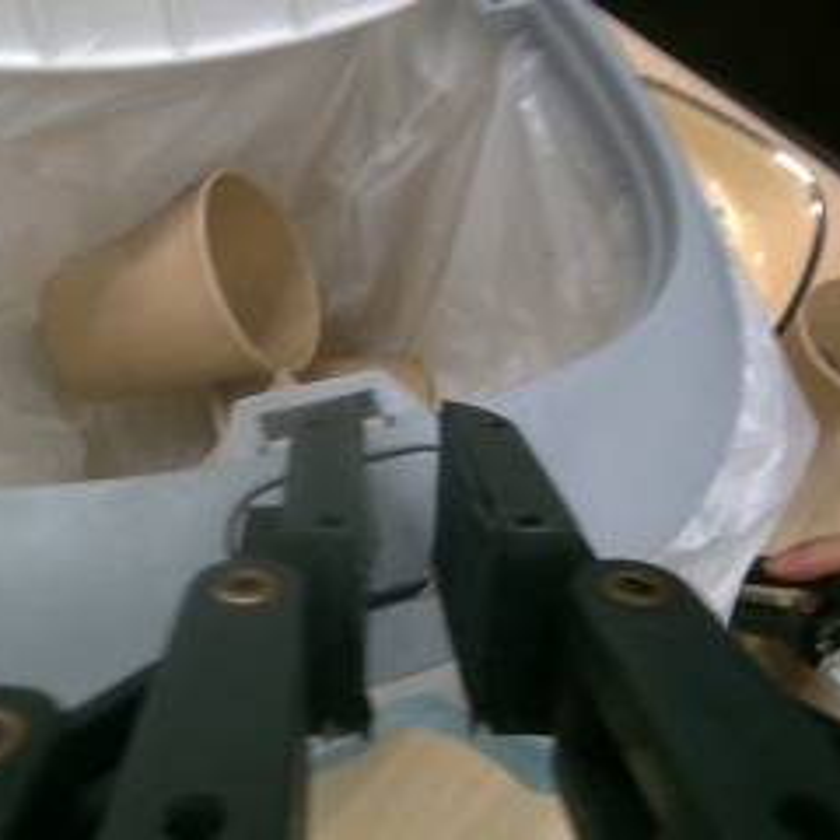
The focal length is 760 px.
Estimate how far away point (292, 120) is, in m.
0.25
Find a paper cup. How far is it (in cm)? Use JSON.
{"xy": [183, 309], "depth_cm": 24.6}
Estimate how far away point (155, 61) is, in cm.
20.4
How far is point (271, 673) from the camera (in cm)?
6.1
